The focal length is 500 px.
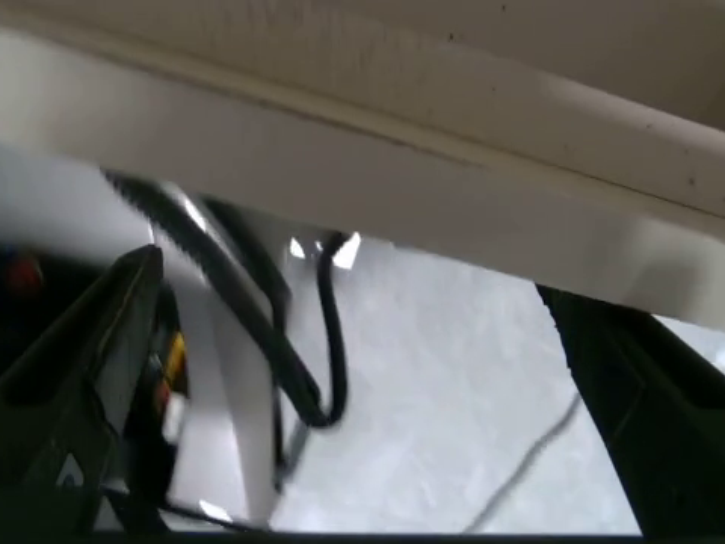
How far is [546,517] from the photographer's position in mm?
1003

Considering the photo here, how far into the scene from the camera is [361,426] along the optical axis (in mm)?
849

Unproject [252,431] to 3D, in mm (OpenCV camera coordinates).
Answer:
(-116, 169, 513)

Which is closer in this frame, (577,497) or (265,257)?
(265,257)

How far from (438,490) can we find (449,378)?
11.41 inches

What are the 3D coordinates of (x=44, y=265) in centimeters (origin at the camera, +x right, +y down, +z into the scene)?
(-27.1, -0.6, 39.5)

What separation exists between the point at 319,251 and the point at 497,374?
35.7cm

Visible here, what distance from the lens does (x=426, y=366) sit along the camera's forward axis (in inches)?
30.85

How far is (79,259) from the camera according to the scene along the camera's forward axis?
0.393 meters

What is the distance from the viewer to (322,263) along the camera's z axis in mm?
659

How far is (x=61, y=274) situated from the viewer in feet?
1.311

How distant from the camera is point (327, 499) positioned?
0.942m

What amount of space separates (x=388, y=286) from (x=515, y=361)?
0.248 meters

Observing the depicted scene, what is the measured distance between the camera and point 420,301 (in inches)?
28.23

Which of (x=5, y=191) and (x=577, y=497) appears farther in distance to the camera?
(x=577, y=497)

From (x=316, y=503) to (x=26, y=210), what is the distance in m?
0.770

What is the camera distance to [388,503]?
966 mm

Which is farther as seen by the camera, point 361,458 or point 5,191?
point 361,458

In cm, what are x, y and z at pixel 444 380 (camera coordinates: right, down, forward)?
(12.9, 17.2, 80.1)

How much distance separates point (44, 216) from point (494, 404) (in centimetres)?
71.1

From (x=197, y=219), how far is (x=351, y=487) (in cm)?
73.0
